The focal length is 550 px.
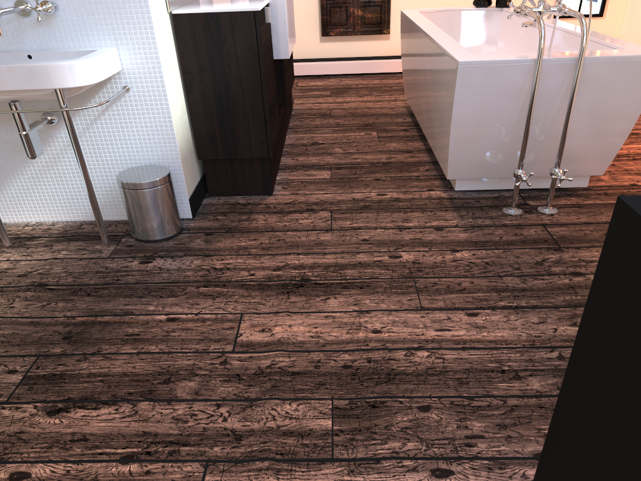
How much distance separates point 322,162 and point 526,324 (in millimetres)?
1739

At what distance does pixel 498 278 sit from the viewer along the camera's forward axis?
2019 mm

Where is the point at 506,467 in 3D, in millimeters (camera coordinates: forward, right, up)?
(1310, 438, -484)

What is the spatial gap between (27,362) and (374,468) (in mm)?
1109

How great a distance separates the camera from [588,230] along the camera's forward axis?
2320mm

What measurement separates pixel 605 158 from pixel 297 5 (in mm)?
3675

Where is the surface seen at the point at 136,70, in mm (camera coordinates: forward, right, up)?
(2211, -735, 766)

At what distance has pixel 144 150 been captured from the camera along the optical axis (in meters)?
2.39

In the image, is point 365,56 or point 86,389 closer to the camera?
point 86,389

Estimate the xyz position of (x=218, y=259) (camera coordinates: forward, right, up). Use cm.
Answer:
(222, -41, 1)

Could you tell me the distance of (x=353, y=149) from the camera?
3.38m

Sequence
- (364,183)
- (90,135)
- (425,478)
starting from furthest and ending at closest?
(364,183)
(90,135)
(425,478)

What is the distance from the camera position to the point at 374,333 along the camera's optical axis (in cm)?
176

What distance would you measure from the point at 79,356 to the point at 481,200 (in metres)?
1.86

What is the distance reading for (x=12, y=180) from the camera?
2480 mm

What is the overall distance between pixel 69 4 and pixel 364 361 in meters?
1.72

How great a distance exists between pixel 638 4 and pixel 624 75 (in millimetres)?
3610

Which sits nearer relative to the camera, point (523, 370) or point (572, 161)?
point (523, 370)

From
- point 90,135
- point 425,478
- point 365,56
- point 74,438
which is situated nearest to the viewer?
point 425,478

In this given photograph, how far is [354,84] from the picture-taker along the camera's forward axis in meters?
5.01

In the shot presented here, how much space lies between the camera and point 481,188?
8.78 feet

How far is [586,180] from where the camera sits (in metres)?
2.65
